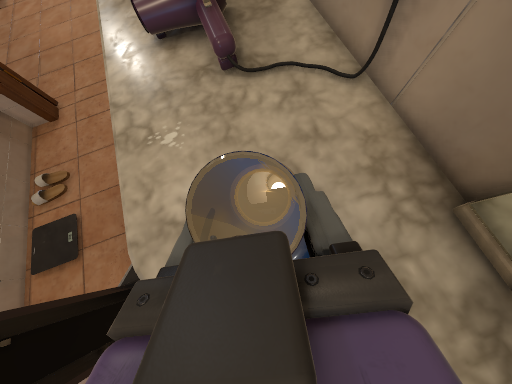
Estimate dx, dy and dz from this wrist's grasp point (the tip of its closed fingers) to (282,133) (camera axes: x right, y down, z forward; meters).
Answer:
(0.041, -0.096, 0.143)

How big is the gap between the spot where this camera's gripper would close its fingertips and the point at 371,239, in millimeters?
177

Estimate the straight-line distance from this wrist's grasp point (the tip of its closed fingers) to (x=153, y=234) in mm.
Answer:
196

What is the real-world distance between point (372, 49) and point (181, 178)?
0.359 meters

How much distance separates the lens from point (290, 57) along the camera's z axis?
1.146 ft

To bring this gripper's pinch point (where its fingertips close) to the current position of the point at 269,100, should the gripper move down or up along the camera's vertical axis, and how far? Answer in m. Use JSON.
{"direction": "up", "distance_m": 0.159}

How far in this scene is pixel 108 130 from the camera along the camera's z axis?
145.6cm

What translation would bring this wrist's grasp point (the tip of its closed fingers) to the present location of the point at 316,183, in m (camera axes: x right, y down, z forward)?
(0.085, -0.015, 0.113)

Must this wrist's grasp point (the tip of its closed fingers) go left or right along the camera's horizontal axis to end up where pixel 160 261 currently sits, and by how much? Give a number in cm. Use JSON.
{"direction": "left", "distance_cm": 13.2}

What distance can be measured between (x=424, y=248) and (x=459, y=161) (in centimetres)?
11.7

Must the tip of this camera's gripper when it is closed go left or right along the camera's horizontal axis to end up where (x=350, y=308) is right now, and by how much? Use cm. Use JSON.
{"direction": "right", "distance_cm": 2.6}

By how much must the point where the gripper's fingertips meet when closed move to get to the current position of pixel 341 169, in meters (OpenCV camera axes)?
(0.122, -0.035, 0.115)

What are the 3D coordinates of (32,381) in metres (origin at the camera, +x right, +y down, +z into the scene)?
(-0.499, 0.423, 0.423)

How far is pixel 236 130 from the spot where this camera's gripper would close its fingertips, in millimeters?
189

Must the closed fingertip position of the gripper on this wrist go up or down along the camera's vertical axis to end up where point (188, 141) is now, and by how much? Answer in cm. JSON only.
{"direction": "up", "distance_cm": 8.7}

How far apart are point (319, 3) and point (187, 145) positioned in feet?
1.250

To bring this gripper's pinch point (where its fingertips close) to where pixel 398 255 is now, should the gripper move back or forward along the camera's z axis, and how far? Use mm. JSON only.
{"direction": "forward", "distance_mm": 74}

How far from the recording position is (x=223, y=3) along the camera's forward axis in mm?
367

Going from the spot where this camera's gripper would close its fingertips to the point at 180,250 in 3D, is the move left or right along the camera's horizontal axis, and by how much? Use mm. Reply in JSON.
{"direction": "left", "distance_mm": 41}

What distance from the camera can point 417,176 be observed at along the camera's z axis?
25.9 cm
